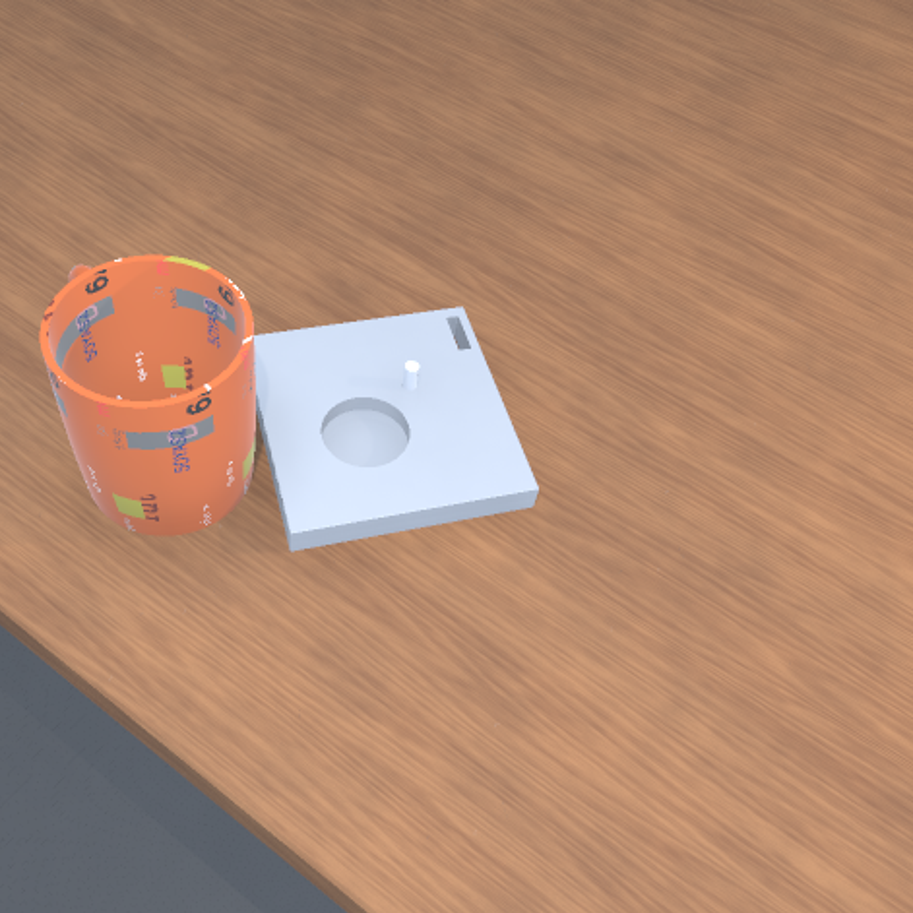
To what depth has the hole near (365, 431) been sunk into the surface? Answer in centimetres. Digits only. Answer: 1.1
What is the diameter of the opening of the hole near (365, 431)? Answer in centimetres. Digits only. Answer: 4.9
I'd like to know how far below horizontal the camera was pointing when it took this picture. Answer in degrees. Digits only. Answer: 52
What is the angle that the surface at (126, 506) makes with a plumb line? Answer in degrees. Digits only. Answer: 4
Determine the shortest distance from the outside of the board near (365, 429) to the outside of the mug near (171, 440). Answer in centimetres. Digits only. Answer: 0.7
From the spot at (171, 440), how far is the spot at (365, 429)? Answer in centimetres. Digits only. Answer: 14.2
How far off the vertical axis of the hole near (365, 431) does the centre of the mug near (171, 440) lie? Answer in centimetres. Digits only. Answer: 10.7
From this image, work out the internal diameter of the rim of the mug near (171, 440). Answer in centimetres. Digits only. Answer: 9.0
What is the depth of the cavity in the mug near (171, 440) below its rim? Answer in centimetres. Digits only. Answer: 10.6
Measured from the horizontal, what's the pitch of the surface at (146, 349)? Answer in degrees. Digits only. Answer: 88
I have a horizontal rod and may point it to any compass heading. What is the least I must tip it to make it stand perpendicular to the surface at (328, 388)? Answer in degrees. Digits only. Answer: 90
